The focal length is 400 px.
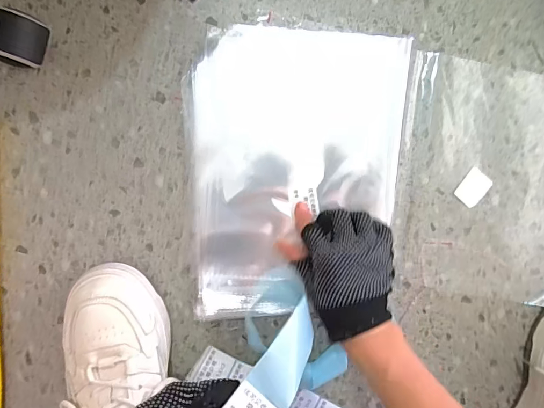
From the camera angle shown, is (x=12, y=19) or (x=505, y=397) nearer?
(x=12, y=19)

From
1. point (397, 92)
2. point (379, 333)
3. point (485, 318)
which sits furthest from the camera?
point (485, 318)

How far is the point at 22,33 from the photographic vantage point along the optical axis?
365 mm

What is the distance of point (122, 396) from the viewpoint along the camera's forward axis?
1.172 ft

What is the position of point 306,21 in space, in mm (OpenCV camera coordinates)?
(37, -191, 415)

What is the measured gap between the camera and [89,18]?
404mm

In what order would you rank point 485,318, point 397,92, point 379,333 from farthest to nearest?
point 485,318 → point 397,92 → point 379,333

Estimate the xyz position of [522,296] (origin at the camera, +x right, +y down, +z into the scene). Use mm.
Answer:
(289, 107, 448)

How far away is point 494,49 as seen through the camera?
428mm

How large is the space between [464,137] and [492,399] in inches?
12.17

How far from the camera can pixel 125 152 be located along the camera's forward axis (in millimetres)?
417

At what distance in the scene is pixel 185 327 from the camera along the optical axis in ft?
1.424

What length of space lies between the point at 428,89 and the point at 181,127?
26.9 cm

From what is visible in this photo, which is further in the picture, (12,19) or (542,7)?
(542,7)

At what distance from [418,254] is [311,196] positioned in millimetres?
141

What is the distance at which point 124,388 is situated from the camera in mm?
359

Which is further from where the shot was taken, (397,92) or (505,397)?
(505,397)

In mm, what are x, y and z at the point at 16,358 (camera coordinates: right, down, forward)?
(-270, 163, 429)

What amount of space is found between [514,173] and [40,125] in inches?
20.17

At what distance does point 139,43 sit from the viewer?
408 millimetres

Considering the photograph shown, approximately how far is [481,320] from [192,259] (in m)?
0.336

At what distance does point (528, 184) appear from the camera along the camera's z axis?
0.441m

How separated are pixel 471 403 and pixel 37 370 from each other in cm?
48.9
